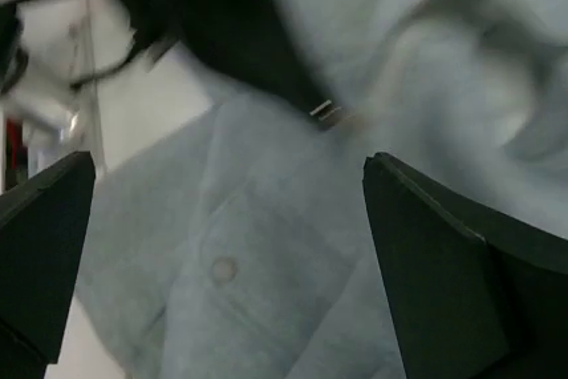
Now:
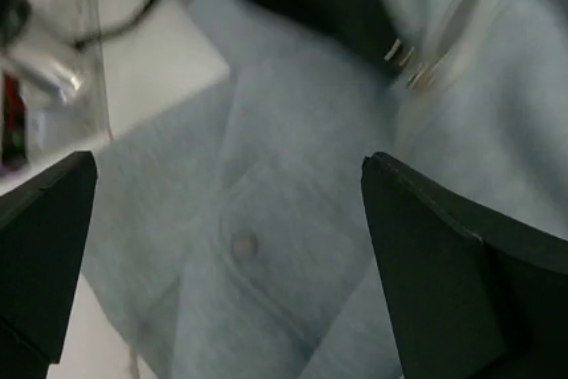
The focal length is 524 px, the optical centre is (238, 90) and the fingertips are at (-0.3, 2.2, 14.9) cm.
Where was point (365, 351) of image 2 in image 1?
[339, 361]
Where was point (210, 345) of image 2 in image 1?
[194, 363]
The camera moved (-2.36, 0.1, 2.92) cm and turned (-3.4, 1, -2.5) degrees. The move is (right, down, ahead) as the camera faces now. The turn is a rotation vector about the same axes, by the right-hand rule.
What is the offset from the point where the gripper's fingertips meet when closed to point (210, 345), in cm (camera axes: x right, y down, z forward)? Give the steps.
Match in image 1: (194, 363)
Lens distortion: small
Corrected for the turn = (194, 363) rotated by (3.4, -1, 2.5) degrees = (175, 323)
Shift in x = 175 - 210 = -35 px
Pixels from centre = 175 - 238 = -63 px
Depth = (focal length · move right - pixels from centre · move ahead) / shift = (524 · (-2.36) - (-63) · 2.92) / (-35) = (-1236.64 - (-183.96)) / (-35) = -1052.68 / (-35) = 30.1 cm
Right of the camera = (x - centre x) · depth / focal length = (210 - 238) · 30.1 / 524 = -1.6 cm
Down from the camera = (y - centre y) · depth / focal length = (345 - 90) · 30.1 / 524 = 14.6 cm
From the fingertips = (right, down, depth) - fingertips = (-1.6, 14.6, 30.1) - (-0.3, 2.2, 14.9) = (-1.3, 12.4, 15.2) cm
If I closed now, would that point be between the fingertips? no
